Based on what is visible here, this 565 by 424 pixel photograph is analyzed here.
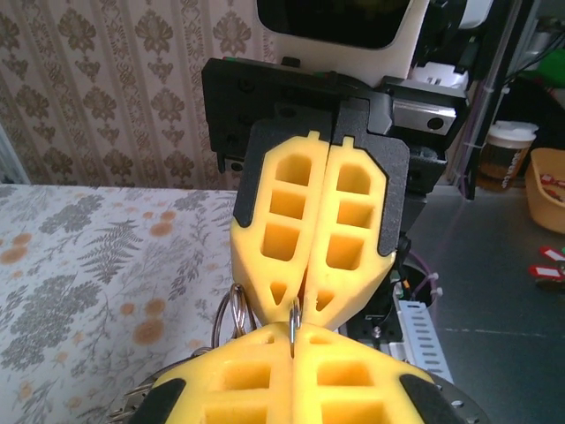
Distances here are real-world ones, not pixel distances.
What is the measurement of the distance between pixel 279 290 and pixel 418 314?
0.453 meters

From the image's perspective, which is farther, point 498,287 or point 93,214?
point 93,214

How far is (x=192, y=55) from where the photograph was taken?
0.633 metres

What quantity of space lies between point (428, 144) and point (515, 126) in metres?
0.688

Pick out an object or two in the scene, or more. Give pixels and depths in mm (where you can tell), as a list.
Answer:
- orange bin (548, 188)
- cup (505, 153): 689 mm

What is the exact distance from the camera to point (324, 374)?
73 mm

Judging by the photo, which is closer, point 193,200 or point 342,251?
point 342,251

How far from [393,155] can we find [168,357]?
419 millimetres

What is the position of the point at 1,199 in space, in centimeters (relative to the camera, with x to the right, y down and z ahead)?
(-58.5, -2.7, 70.0)

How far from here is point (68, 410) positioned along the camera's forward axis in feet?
1.245

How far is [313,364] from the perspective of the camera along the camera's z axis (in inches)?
2.75

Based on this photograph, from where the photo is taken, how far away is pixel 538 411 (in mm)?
386

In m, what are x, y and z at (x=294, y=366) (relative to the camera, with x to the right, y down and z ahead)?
(0.002, 0.031, 0.068)

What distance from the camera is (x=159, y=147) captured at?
2.467ft

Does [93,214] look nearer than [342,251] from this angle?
No

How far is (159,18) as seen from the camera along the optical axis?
0.598m

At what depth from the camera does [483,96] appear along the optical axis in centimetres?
64.0

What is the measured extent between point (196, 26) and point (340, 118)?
23.50 inches
